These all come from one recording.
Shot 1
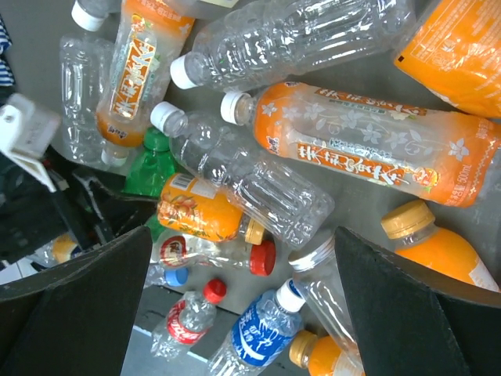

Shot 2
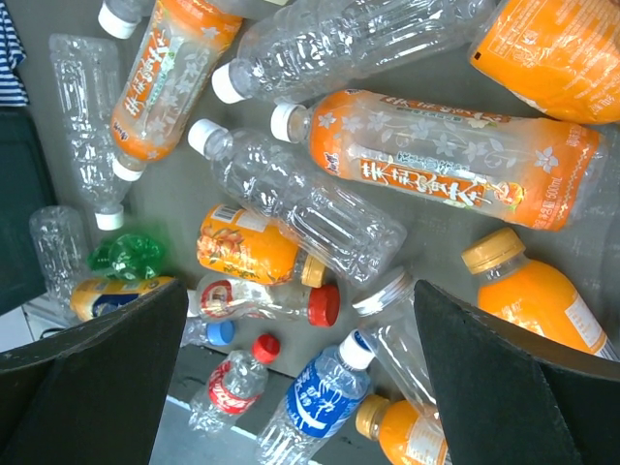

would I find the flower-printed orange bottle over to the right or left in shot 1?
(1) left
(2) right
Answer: 2
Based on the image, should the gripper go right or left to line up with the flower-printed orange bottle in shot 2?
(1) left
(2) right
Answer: 2
